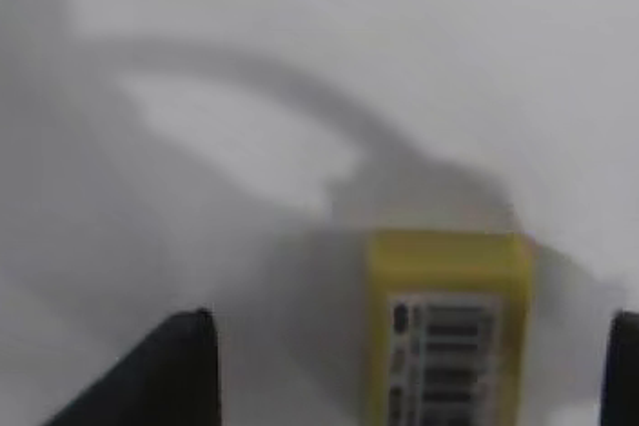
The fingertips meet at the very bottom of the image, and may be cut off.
Lining up the fingers on the small yellow eraser located at <443, 359> means moving them 4 millimetres right and 6 millimetres up.
The z-distance from the camera to the small yellow eraser located at <443, 359> is 118 millimetres.
